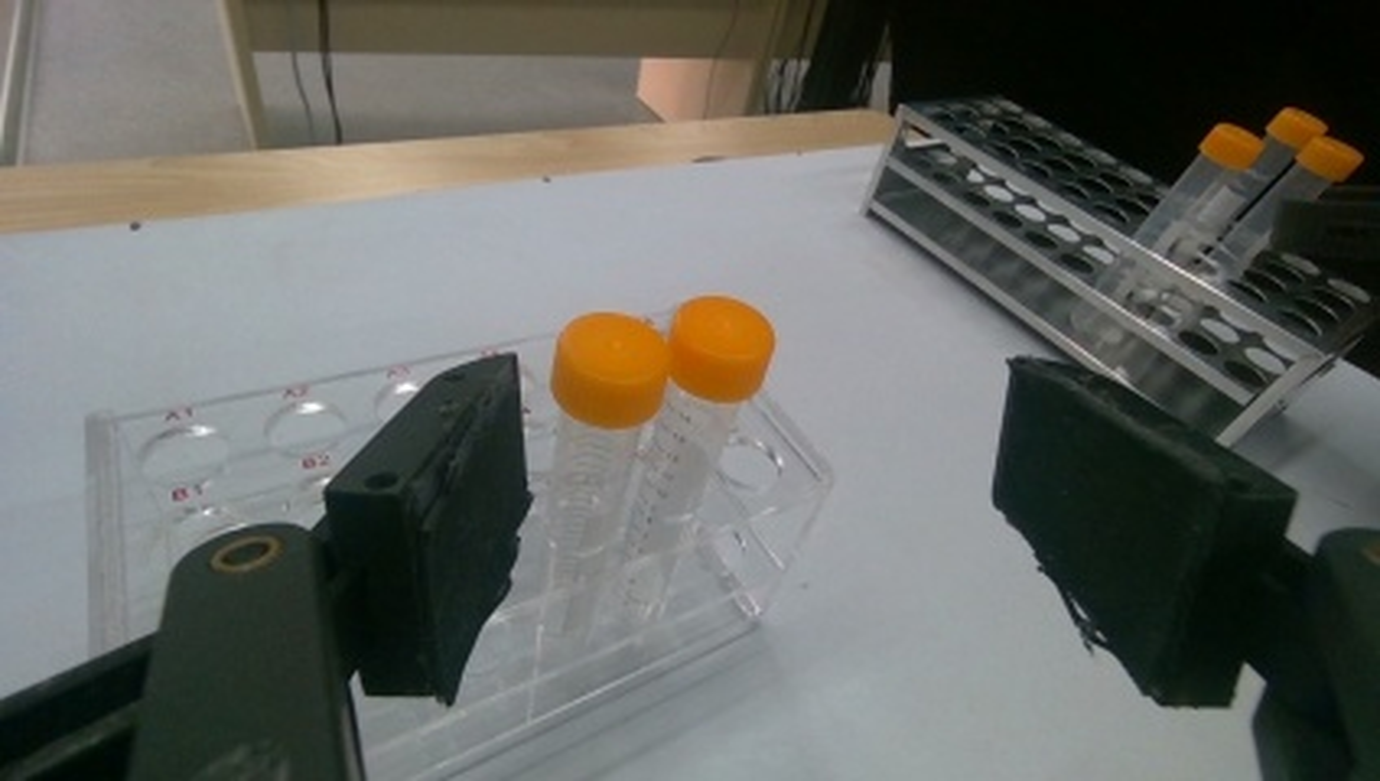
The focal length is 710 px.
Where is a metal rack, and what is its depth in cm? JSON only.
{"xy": [1277, 333], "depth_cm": 29.8}
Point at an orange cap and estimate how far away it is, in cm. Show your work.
Pixel: (610, 366)
Opposite edges: (554, 359), (665, 382)
Span in the image = √((665 − 554)² + (382 − 359)²) = 113 px
Actual span ≈ 2.0 cm
Depth = focal length × actual span / span in the image = 710 × 2.0 / 113 = 12.6 cm
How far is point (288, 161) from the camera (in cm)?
41.3
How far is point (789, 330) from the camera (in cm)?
35.3
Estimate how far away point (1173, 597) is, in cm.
7.1
